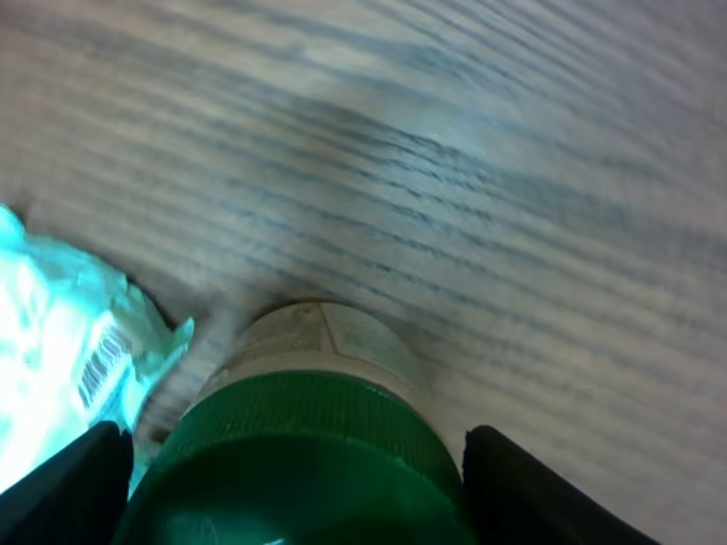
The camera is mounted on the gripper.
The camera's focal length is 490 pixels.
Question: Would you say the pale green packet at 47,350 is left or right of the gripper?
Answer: Left

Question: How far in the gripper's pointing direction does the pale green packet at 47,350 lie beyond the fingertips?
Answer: About 5.0 cm

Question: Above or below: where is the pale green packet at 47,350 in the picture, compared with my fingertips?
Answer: Above

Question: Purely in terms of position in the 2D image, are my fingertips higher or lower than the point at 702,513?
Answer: Higher

